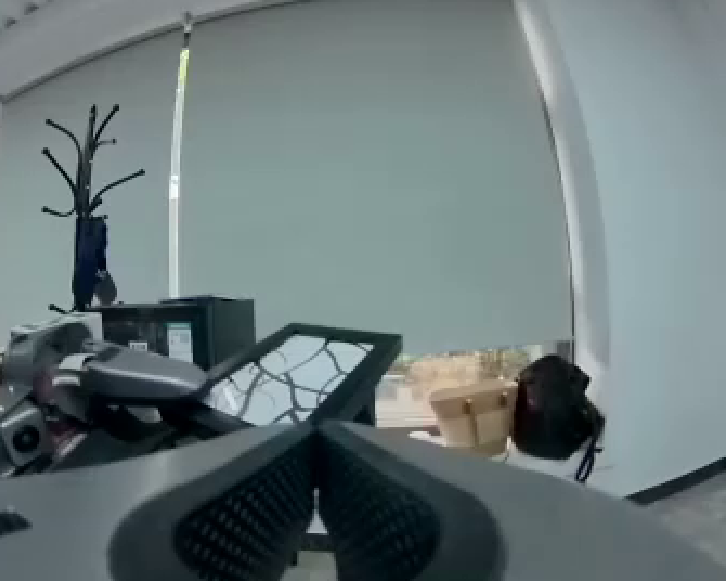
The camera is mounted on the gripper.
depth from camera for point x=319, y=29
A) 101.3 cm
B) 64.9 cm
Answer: B
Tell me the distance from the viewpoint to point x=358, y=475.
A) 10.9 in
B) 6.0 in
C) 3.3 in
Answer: C
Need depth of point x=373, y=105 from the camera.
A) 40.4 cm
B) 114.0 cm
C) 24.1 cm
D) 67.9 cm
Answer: D
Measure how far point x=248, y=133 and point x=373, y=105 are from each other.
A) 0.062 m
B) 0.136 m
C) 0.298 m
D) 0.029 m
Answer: C
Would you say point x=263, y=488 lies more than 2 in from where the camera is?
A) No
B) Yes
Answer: B
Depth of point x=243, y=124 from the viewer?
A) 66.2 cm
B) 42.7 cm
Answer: A
